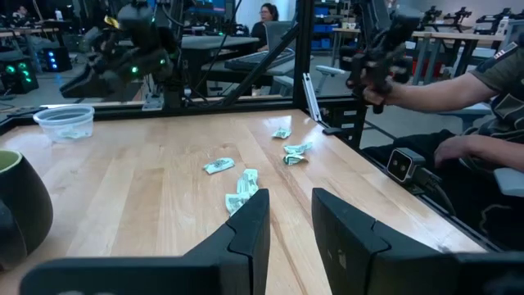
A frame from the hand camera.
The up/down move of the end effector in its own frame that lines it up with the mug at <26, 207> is 0.085 m down.
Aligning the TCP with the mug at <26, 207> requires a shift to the left.
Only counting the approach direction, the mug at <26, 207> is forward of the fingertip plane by 0.125 m.
